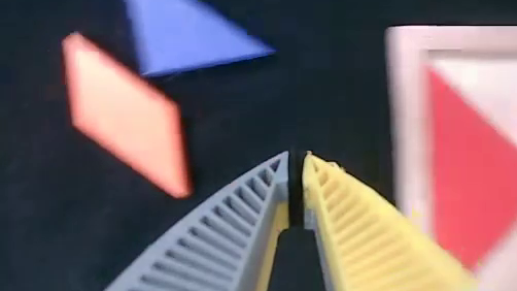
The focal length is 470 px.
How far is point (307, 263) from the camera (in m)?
0.185
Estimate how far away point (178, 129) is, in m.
0.188
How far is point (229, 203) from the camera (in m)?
0.109
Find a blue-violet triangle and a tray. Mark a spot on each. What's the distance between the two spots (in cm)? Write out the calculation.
Blue-violet triangle: at (175, 23), depth: about 18.7 cm
Tray: at (406, 112), depth: about 19.0 cm
Gap in the image plane: about 9.9 cm
Depth gap = 19.0 - 18.7 = 0.3 cm
Distance = sqrt(gap in the image plane^2 + depth gap^2) = sqrt(9.9^2 + 0.3^2) = 9.9 cm
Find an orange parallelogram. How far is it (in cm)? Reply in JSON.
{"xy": [125, 112], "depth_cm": 18.5}
